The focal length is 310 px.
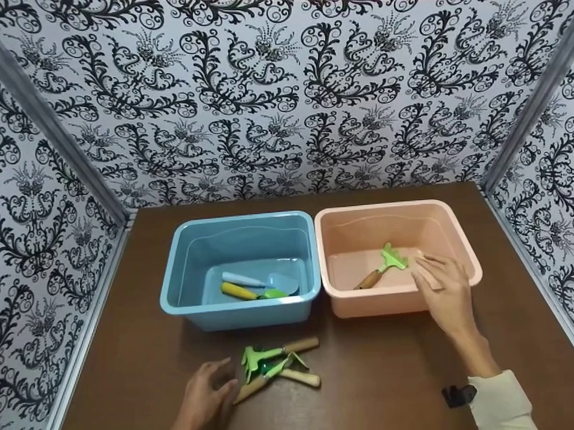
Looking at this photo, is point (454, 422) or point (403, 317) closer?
point (454, 422)

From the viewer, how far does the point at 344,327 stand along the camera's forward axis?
731mm

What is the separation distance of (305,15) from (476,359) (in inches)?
25.46

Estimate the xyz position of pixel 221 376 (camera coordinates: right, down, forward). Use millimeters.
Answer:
(-137, 342, 673)

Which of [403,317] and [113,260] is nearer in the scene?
[403,317]

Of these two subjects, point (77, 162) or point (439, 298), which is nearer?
point (439, 298)

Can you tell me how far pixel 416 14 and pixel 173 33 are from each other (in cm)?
47.1

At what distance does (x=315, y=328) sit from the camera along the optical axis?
736 mm

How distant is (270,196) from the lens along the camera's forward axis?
1015 mm

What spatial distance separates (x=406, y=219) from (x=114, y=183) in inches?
33.01

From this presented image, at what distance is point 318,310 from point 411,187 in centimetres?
52.4

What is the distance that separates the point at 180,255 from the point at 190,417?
1.052ft

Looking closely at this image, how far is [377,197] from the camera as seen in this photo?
996 mm

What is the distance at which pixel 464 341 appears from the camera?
18.08 inches

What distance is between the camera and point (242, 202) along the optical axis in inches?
40.10

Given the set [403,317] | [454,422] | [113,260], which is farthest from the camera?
[113,260]

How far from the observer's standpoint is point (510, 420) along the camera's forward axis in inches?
15.67

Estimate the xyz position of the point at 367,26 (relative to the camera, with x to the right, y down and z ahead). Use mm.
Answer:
(158, -369, 601)

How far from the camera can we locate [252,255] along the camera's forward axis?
0.838 metres

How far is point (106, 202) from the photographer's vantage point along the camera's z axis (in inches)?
38.46

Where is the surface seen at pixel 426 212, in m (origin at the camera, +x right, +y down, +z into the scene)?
(0.345, -0.006, 0.755)

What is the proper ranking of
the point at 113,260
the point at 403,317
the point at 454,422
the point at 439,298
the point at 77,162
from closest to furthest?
the point at 439,298
the point at 454,422
the point at 403,317
the point at 77,162
the point at 113,260

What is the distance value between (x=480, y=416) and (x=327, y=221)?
18.58 inches
